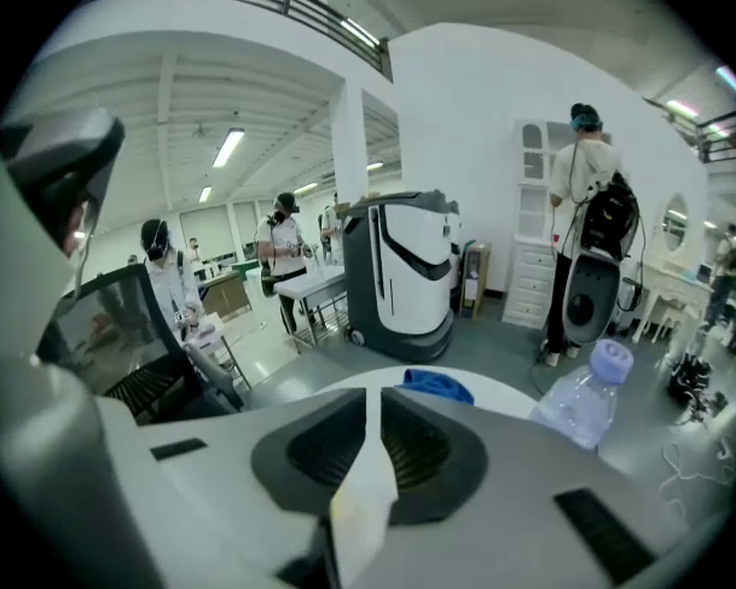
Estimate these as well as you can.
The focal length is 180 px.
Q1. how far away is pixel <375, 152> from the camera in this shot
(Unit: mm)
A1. 3236 mm

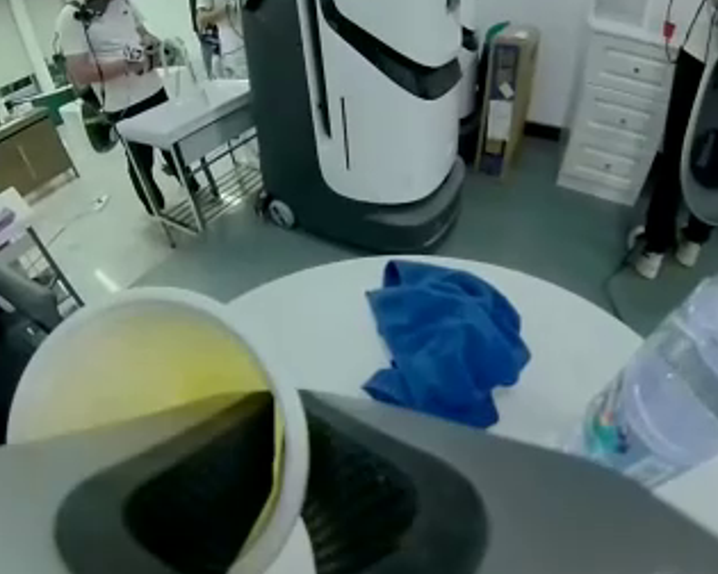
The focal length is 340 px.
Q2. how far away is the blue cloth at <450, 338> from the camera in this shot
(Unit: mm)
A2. 243 mm

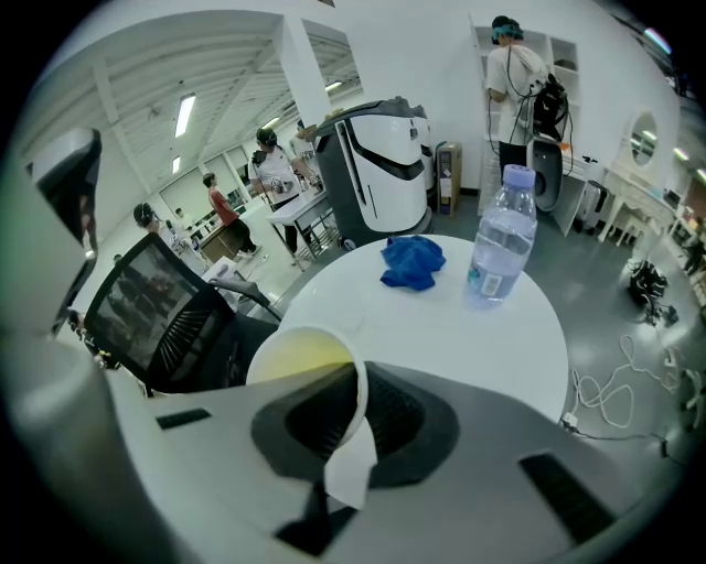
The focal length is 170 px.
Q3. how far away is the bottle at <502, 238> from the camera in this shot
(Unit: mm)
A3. 137 mm

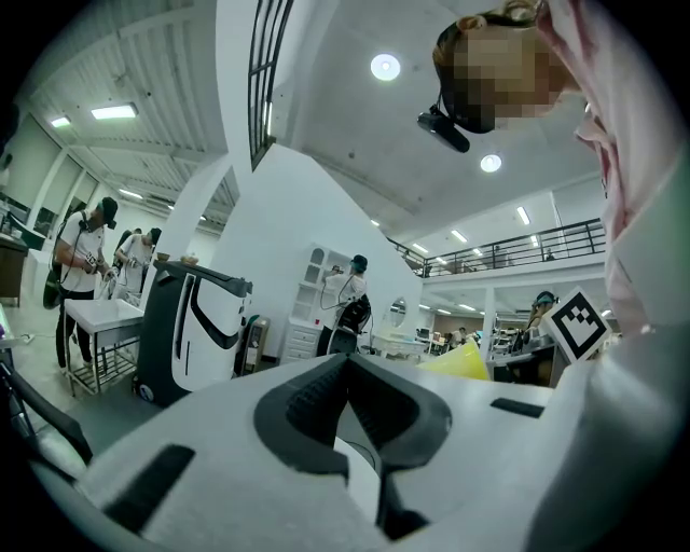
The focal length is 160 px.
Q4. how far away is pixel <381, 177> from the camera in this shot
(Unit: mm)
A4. 5295 mm

